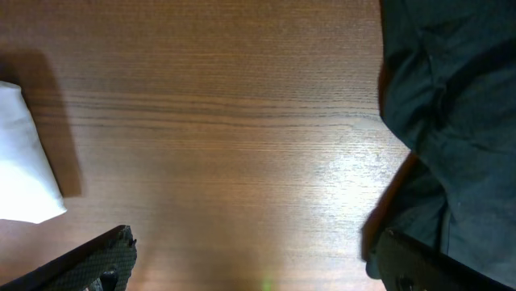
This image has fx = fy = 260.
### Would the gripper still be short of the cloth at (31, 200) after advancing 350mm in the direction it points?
nope

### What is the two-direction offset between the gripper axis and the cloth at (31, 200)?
247mm to the left and 103mm down

